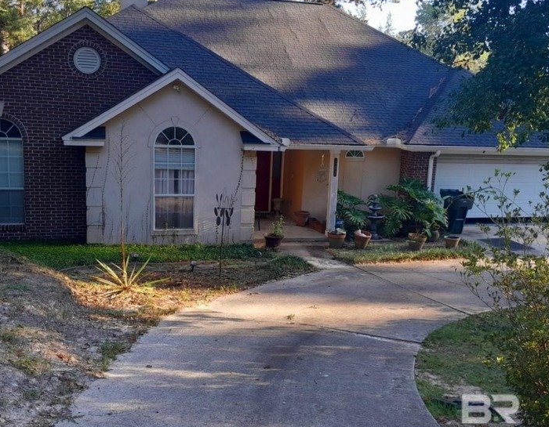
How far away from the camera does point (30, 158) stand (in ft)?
43.0

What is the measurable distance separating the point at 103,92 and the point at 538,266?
11274 mm

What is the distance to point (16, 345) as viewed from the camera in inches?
252

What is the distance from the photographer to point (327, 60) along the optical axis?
61.5ft

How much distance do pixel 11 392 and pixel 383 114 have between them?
1357cm

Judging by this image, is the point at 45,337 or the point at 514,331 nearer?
the point at 514,331

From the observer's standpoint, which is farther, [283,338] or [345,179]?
[345,179]

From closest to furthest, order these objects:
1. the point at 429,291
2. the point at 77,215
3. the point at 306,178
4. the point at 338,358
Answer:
the point at 338,358 → the point at 429,291 → the point at 77,215 → the point at 306,178

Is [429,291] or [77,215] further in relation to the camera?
[77,215]

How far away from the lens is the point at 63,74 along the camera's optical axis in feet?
43.5

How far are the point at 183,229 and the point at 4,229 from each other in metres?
3.98

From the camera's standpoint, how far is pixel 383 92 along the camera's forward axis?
58.8ft

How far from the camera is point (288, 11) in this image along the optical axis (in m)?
20.4

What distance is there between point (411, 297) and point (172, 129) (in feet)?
20.8

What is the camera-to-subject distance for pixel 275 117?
49.4 feet

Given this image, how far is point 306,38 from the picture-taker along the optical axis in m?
19.5

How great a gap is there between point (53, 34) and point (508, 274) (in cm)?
1129

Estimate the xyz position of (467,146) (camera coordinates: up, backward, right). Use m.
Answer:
(1.83, -16.38, 5.32)

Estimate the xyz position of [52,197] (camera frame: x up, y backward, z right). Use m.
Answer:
(0.36, -13.35, -5.06)

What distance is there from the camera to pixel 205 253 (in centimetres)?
1291

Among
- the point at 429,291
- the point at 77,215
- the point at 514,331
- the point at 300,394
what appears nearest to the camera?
the point at 514,331

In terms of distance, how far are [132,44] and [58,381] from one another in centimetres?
953

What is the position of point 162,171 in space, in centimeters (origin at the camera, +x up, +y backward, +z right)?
(93, -1319, -250)
